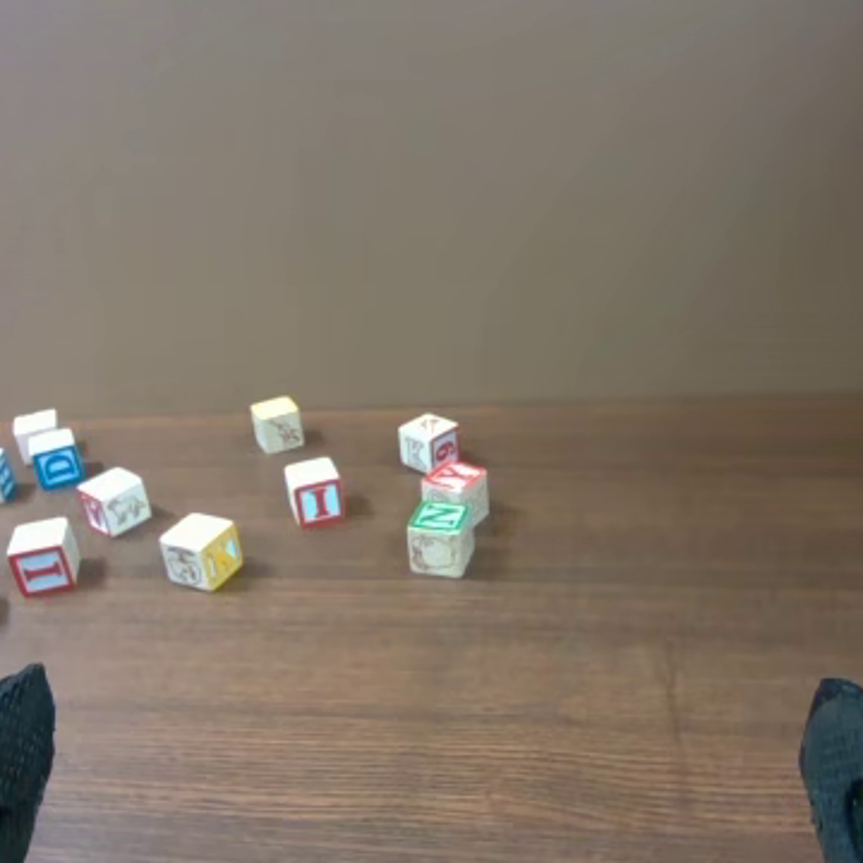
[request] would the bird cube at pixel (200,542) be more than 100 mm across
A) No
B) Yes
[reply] A
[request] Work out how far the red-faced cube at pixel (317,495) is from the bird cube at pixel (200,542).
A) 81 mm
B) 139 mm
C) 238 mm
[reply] A
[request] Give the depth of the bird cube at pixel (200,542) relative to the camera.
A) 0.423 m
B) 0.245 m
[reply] A
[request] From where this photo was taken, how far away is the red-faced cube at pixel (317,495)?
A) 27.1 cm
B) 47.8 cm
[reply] B
